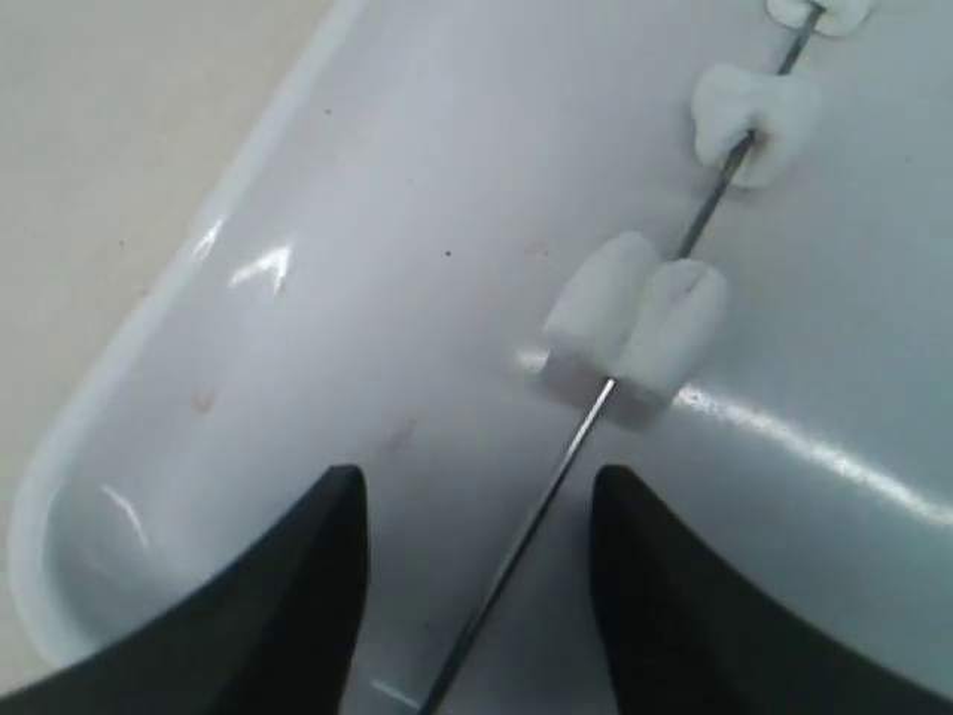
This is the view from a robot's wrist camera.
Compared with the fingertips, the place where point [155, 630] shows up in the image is lower.
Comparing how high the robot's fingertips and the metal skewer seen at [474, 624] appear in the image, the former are higher.
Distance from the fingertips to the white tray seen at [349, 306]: 0.050 m.
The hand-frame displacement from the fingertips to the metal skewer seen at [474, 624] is 0.002 m to the left, 0.017 m down and 0.005 m back.
